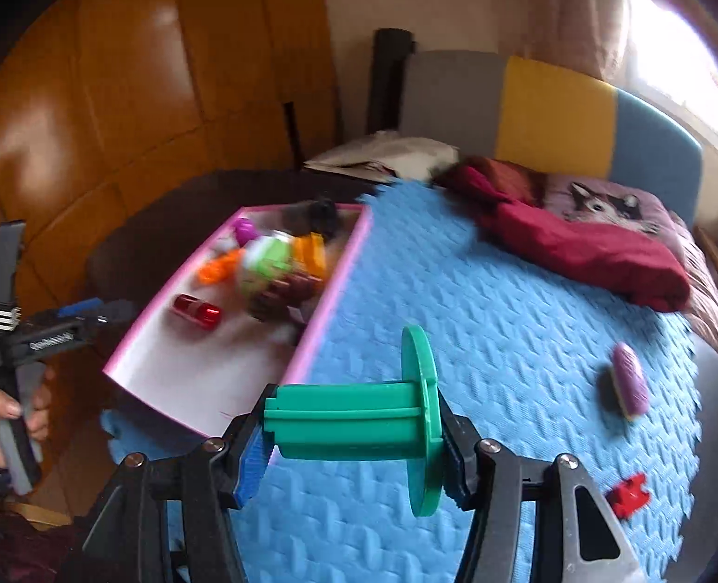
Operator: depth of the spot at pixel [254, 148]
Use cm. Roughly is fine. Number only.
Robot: 104
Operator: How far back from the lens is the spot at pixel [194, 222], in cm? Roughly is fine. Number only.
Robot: 52
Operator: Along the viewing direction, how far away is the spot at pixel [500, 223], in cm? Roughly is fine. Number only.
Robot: 29
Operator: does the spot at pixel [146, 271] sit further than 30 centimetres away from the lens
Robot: Yes.
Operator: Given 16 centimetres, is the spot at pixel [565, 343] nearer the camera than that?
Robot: No.
